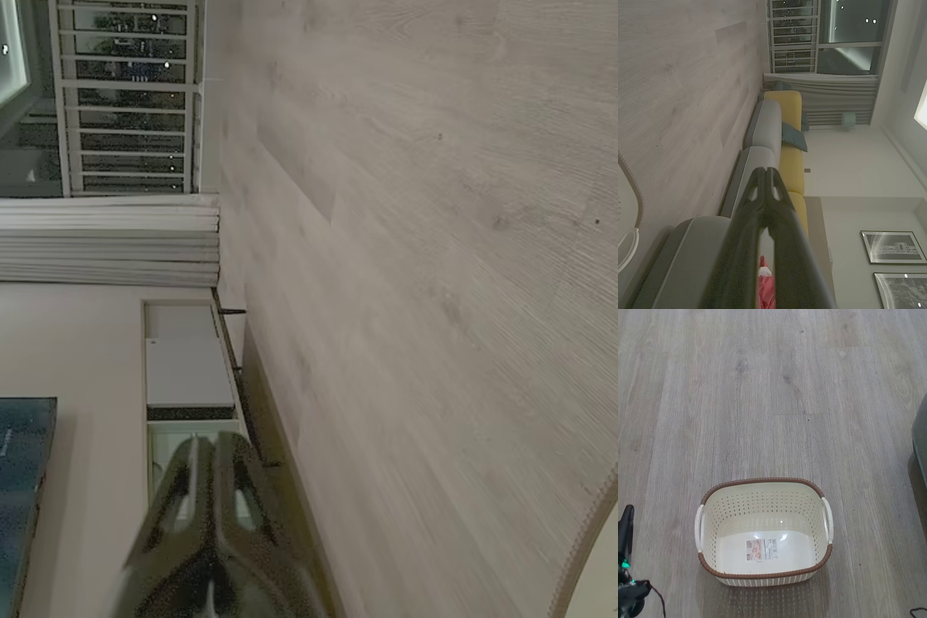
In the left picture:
From where the camera stands, is the low cabinet located at (x=185, y=372) or point (x=83, y=285) closer?
the low cabinet located at (x=185, y=372)
How far is point (x=350, y=282) from me, looking through this camera? Use meters.
about 1.59 m
Compute the depth of point (x=493, y=474) in camera coordinates. Use meters.
about 0.96 m
From this vantage point, how far off is point (x=257, y=72)? Use meters.
about 2.85 m
Find the real distance, not the image one, between point (x=257, y=72) and the low cabinet located at (x=185, y=372). Use meters.
about 1.39 m
What depth does the camera see point (x=522, y=289) at? Use meters.
about 0.90 m
